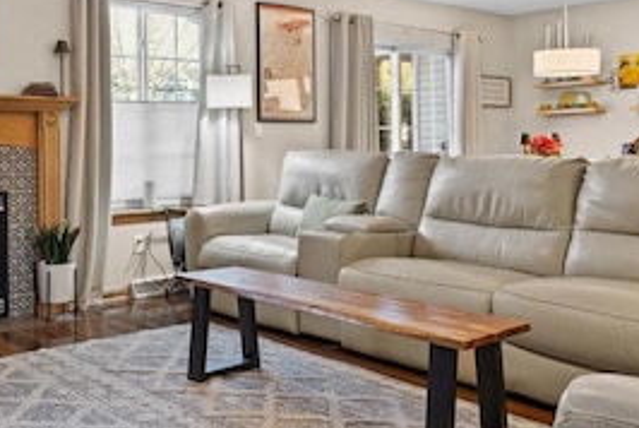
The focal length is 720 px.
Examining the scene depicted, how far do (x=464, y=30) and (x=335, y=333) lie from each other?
15.6ft

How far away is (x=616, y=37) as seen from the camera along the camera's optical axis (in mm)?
7568

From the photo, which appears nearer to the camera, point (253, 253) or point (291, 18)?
point (253, 253)

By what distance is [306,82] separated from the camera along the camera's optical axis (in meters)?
6.18

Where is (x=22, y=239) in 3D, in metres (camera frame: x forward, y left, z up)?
(4.35, 1.89, -0.16)

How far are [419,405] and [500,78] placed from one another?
19.1ft

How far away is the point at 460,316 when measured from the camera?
2.75m

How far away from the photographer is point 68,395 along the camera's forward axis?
3.03 metres

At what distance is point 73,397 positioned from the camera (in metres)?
3.01

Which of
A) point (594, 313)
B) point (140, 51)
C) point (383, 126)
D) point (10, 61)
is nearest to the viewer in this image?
point (594, 313)

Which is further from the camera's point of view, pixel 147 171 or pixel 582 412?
pixel 147 171

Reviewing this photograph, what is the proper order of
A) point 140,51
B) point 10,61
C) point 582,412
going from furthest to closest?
point 140,51, point 10,61, point 582,412

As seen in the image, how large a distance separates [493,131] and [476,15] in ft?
4.19

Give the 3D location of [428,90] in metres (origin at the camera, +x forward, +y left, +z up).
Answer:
(7.68, -1.09, 1.31)

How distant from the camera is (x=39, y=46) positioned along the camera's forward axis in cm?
441

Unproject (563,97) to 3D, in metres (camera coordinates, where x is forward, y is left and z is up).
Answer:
(7.95, -2.49, 1.26)

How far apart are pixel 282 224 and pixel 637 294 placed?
7.94 feet

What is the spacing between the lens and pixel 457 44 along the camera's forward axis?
7.60 m

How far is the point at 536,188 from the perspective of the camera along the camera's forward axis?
13.0ft

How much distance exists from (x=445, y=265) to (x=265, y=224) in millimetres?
1617

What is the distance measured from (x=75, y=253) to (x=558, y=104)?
5489 mm

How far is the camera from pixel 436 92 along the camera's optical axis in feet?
25.3

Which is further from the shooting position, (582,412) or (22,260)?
(22,260)
